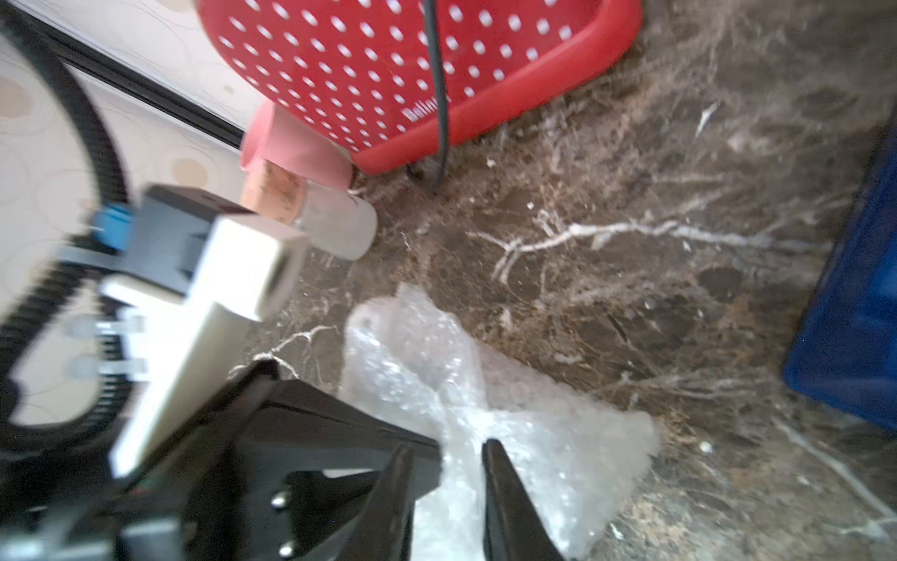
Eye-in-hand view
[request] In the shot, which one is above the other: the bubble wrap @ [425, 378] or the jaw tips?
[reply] the bubble wrap @ [425, 378]
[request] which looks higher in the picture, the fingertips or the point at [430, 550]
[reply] the fingertips
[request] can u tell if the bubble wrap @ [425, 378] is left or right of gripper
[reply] left
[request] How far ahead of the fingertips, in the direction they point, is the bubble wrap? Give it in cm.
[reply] 4.7
